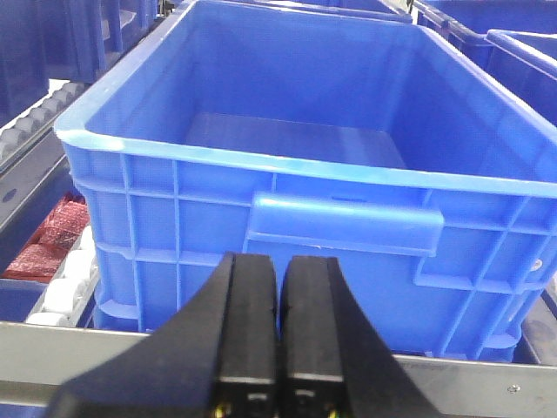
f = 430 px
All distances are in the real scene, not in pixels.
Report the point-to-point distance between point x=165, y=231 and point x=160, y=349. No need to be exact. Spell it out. Two hundred one millimetres
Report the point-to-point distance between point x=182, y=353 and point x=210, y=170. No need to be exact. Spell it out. One hundred sixty-nine millimetres
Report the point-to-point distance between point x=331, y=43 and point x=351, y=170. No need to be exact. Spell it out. Four hundred ten millimetres
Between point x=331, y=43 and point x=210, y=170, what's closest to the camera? Point x=210, y=170
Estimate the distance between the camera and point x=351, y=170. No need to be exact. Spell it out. Two hundred thirty-five millimetres
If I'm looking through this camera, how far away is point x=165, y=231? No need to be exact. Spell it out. Two hundred seventy-two millimetres
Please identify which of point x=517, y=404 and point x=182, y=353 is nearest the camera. Point x=182, y=353
